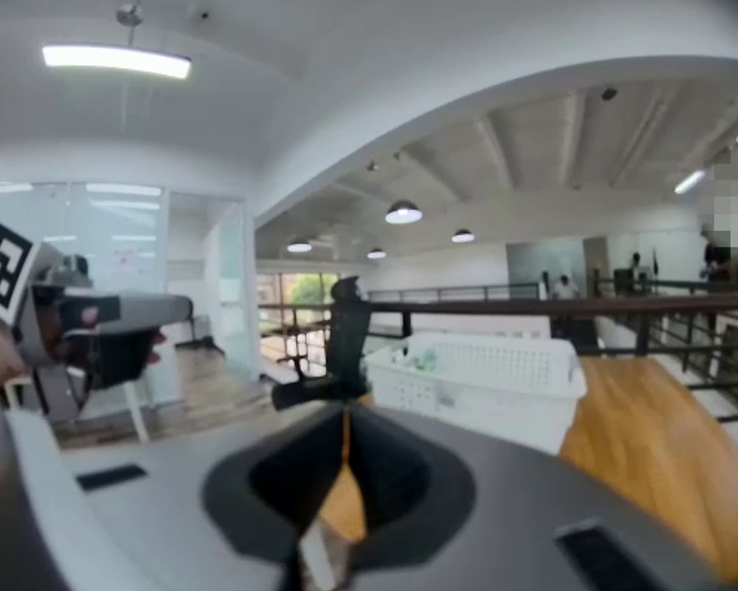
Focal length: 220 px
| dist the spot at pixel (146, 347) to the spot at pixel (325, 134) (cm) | 234 |
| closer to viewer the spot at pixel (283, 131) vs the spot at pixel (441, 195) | spot at pixel (283, 131) |
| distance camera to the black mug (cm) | Not in this picture |
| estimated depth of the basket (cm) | 53 |
